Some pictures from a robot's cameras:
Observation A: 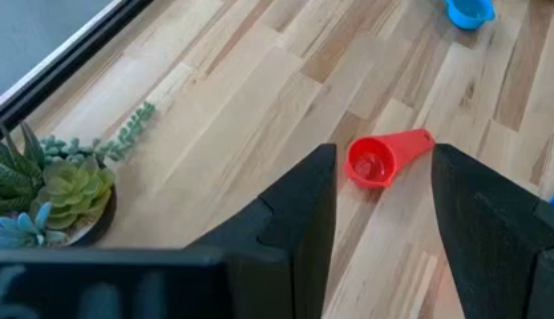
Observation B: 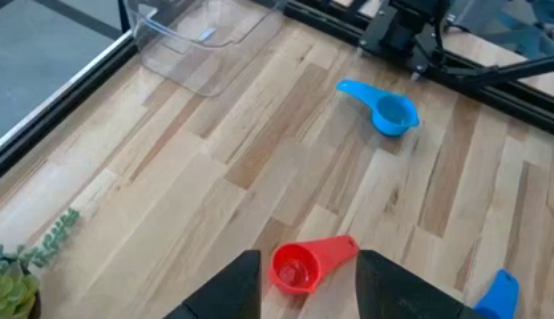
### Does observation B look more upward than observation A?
Yes.

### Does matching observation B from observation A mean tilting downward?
No.

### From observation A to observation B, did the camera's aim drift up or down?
Up.

